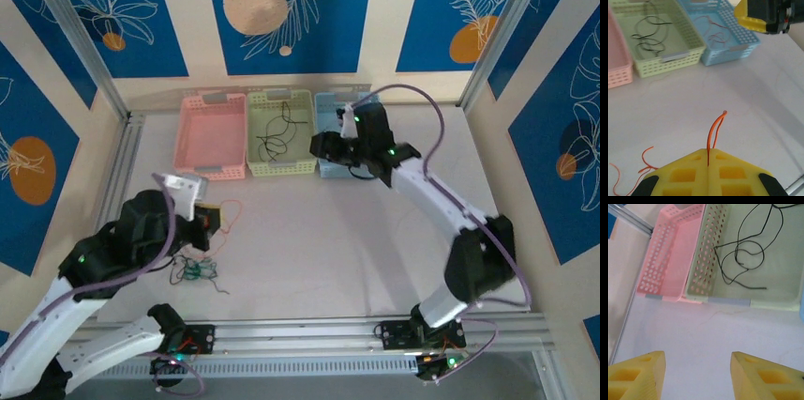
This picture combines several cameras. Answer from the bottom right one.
The gripper's remaining advance to be level with the green basket @ x=702, y=255 is 30.2 cm.
For alignment with the green basket @ x=702, y=255, the direction of travel is right.
